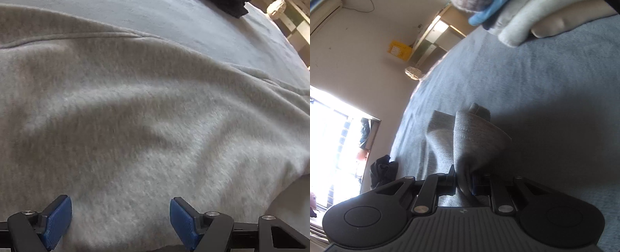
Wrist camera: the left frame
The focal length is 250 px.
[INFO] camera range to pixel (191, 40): 38.4 cm
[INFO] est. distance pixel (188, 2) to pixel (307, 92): 41.8 cm
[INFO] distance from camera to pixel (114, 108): 18.4 cm
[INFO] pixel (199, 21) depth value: 46.2 cm
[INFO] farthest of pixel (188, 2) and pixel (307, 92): pixel (307, 92)
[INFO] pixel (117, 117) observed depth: 18.3 cm
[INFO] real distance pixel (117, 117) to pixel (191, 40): 25.2 cm
